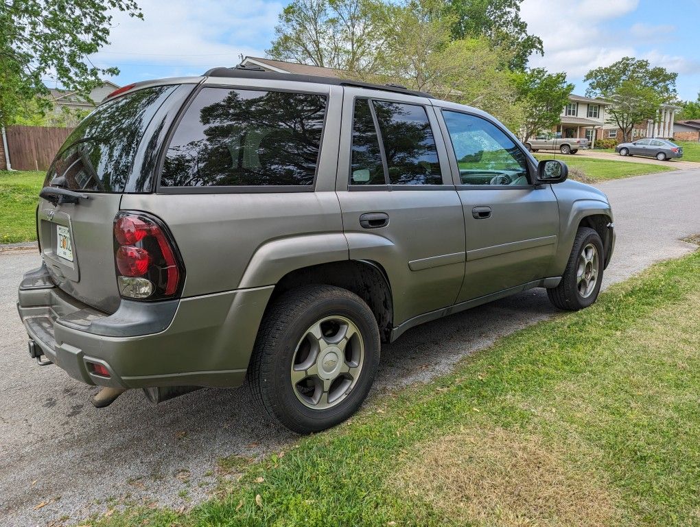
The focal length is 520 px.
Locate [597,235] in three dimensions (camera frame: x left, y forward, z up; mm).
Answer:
(-2318, 4867, 260)

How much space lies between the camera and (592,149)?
5128 centimetres

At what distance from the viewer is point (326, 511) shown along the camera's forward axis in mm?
2139

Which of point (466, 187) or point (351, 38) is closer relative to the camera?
point (466, 187)

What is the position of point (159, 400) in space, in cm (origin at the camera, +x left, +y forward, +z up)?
(92, 252, -66)

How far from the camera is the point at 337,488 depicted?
7.47ft

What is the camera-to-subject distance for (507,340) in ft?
13.7

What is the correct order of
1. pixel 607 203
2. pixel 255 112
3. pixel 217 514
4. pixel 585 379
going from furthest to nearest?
pixel 607 203, pixel 585 379, pixel 255 112, pixel 217 514

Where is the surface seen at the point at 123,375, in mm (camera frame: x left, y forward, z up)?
(997, 2291, -495)

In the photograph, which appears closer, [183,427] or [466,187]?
[183,427]

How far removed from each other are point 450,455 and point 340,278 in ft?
3.78

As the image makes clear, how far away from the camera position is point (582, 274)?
4.79m

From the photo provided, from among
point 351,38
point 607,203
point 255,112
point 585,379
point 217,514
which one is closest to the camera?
point 217,514

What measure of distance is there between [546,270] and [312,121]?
8.45 feet

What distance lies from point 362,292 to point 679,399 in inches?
75.5

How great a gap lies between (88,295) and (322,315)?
118cm

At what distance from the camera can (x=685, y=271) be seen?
5.98 meters

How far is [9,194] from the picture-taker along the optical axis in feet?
43.5

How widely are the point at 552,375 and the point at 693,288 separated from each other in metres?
2.90

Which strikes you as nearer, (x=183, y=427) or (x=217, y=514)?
(x=217, y=514)

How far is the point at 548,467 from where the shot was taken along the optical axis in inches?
94.1

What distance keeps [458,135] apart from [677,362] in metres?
2.14

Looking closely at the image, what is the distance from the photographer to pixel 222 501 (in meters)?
2.25
